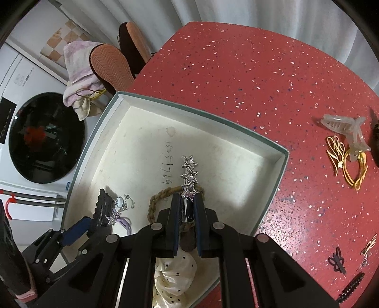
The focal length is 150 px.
- For this image, determine the depth of the red table at column 249, row 78.
- 149mm
- I want the one farther from the camera, point column 309, row 179 or point column 300, row 83.
- point column 300, row 83
- Point column 242, row 86 vs point column 140, row 91: is the first one nearer the camera? Return a boolean.
- true
- Estimate depth: point column 154, row 121.
- 168mm
- Estimate depth: point column 76, row 186.
- 163mm
- i need the depth for point column 95, row 137
- 166mm
- Q: distance between the red table at column 249, row 78 and point column 140, row 91?
- 153mm
